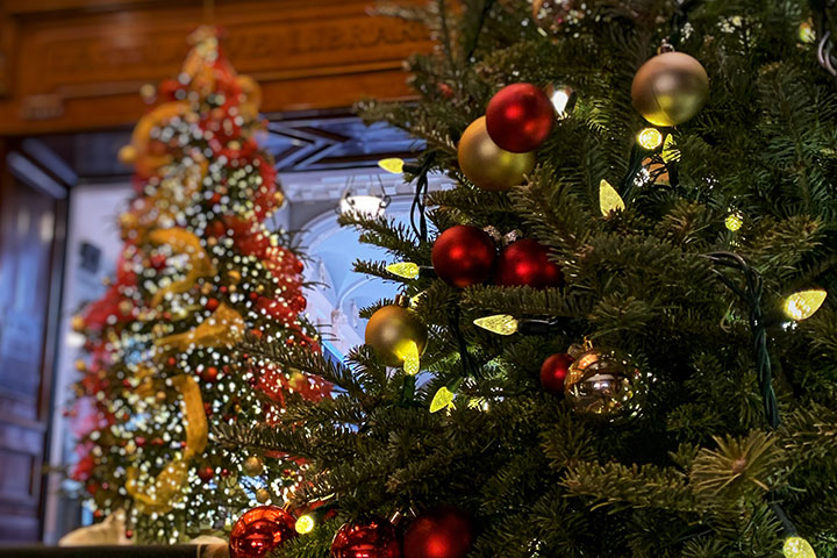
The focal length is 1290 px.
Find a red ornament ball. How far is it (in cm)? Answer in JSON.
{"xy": [520, 117], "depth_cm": 133.9}
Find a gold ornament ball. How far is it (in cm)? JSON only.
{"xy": [603, 384], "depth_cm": 119.5}
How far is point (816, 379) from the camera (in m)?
1.27
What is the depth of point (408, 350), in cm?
138.2
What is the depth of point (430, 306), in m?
1.39
